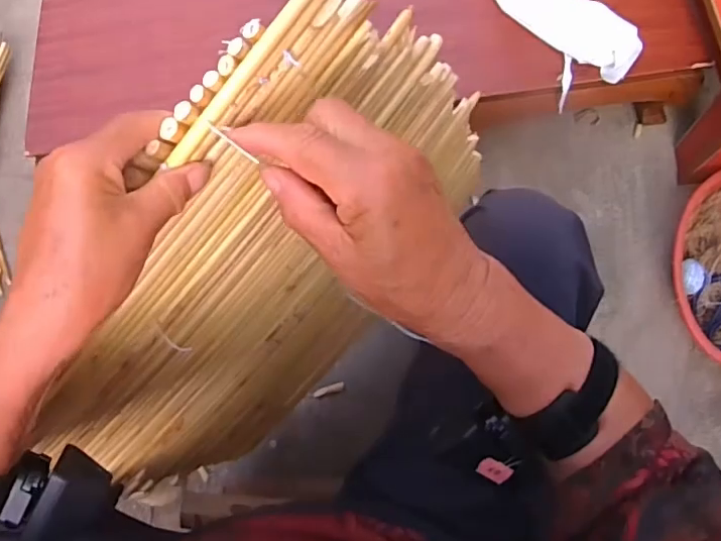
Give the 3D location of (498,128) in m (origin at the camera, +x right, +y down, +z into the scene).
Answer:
(0.210, -0.196, 0.889)

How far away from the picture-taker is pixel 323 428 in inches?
31.59

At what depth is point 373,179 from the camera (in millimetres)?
260

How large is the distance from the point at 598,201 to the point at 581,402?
2.060ft

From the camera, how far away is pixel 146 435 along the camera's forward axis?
0.528 metres

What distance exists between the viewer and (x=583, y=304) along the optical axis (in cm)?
46.5

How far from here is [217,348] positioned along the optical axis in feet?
1.616

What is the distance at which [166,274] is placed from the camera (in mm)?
364

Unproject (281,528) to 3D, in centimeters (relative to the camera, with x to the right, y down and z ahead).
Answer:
(-4.3, 17.8, 40.1)

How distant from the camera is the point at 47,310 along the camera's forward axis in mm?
240

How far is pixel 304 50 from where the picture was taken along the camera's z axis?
30.4 cm

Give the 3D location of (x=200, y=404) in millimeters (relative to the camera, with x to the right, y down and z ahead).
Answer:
(-140, 127, 556)

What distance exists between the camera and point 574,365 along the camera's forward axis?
309mm
